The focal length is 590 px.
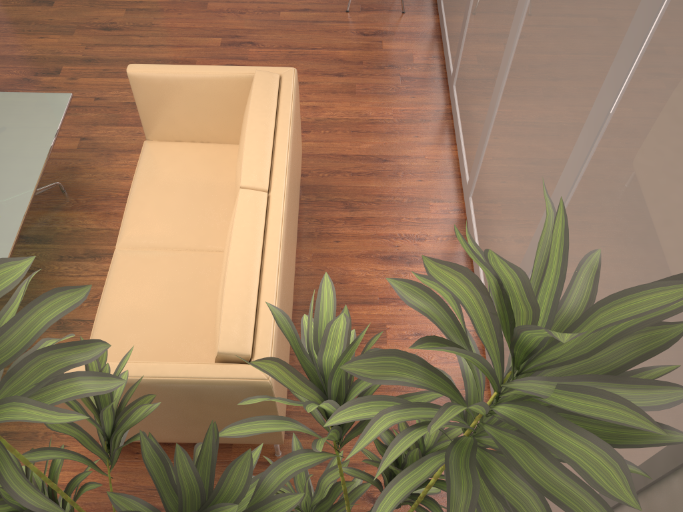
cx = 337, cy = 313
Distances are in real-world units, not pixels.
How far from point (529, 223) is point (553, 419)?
157 cm

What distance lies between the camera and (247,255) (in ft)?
7.59

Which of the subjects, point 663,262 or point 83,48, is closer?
point 663,262

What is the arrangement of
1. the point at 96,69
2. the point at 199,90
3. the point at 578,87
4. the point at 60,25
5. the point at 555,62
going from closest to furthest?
the point at 578,87 → the point at 555,62 → the point at 199,90 → the point at 96,69 → the point at 60,25

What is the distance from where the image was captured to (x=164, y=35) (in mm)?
4455

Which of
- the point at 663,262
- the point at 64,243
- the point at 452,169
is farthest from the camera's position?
the point at 452,169

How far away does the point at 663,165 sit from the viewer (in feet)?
4.61

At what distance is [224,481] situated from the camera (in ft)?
3.86

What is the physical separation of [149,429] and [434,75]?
3198 mm

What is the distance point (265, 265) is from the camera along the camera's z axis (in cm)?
233

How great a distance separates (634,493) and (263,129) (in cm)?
229

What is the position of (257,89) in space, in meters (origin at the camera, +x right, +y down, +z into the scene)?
(-0.39, -1.08, 2.84)

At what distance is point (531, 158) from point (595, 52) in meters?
0.61

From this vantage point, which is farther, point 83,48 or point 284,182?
point 83,48

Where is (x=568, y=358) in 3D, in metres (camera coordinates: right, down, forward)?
(0.40, 0.08, 1.01)

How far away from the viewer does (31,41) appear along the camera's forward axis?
4391 mm

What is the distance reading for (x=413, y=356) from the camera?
1099 millimetres

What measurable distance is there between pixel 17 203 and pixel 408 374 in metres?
2.46

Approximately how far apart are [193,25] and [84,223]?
6.66 ft

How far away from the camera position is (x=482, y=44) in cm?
321

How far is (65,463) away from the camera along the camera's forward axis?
2.70 meters

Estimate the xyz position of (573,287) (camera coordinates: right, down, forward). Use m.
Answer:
(0.44, -0.05, 1.09)

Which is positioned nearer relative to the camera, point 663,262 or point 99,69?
point 663,262
